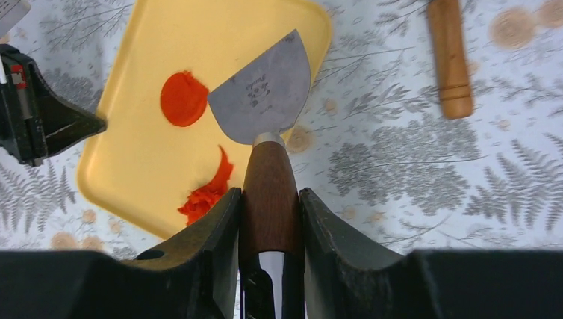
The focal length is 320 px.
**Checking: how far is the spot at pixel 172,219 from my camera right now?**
That's 38.1 centimeters.

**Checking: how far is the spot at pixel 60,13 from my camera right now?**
That's 38.1 centimeters.

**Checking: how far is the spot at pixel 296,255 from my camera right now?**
That's 11.7 centimeters.

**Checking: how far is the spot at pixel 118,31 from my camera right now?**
That's 37.4 centimeters.

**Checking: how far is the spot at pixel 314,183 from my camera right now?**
That's 35.9 centimeters.

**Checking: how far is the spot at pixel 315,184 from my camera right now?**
That's 35.9 centimeters.

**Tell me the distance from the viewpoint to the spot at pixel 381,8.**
Roughly 33.6 centimeters.

